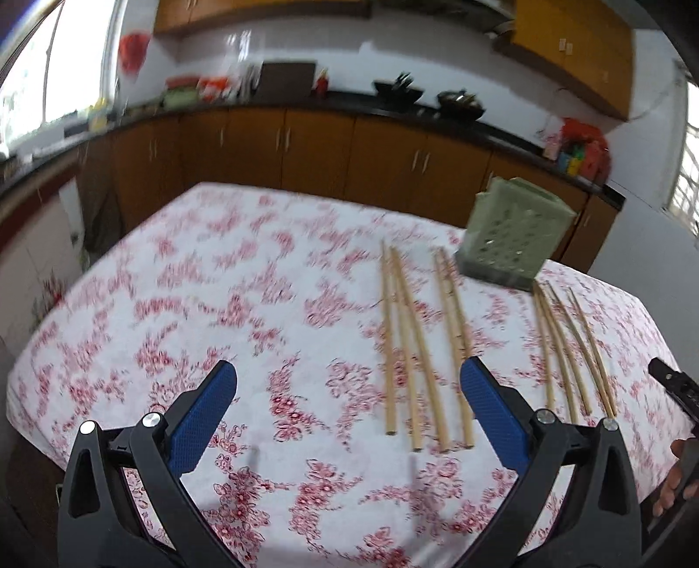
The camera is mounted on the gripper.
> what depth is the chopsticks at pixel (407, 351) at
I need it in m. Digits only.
0.238
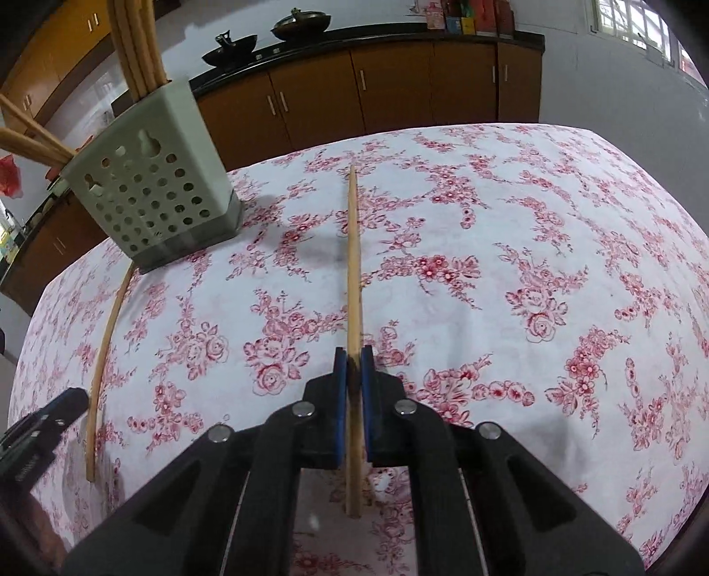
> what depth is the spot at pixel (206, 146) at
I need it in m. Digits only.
0.175
